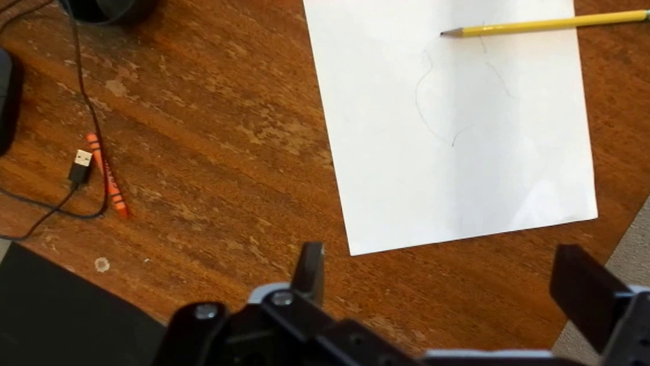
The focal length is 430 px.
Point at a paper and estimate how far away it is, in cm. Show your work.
Pixel: (457, 131)
Opposite edges: (327, 128), (583, 89)
Span in pixels = √((583 − 327)² + (128 − 89)²) = 259 px
Physical span ≈ 21.7 cm
Depth = focal length × physical span ÷ span in pixels = 430 × 21.7 ÷ 259 = 36.0 cm
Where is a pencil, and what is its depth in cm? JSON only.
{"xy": [553, 24], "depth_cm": 34.8}
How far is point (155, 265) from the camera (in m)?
0.41
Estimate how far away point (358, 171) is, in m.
0.38
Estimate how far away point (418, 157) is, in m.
0.38
